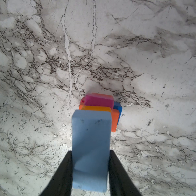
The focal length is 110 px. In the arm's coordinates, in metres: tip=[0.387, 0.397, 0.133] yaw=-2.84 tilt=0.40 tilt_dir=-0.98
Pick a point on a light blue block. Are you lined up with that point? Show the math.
Light blue block: at (91, 135)
Spot straight below the gripper: (90, 156)
Error right in the image ≈ 0.002 m
Error up in the image ≈ 0.023 m
Image right, in the arm's axes = (cos(yaw), sin(yaw)) = (cos(-2.84), sin(-2.84)) = (-0.955, -0.297)
Image up, in the arm's axes = (-sin(yaw), cos(yaw)) = (0.297, -0.955)
Move = error right · image right + error up · image up = 0.002 · (-0.955, -0.297) + 0.023 · (0.297, -0.955) = (0.005, -0.023) m
Target = tip + move = (0.387, 0.397) + (0.005, -0.023) = (0.392, 0.374) m
Distance to move = √(0.005² + (-0.023)²) = 0.024 m
Lined up (within 0.02 m)? 0.024 ≥ 0.02, so no
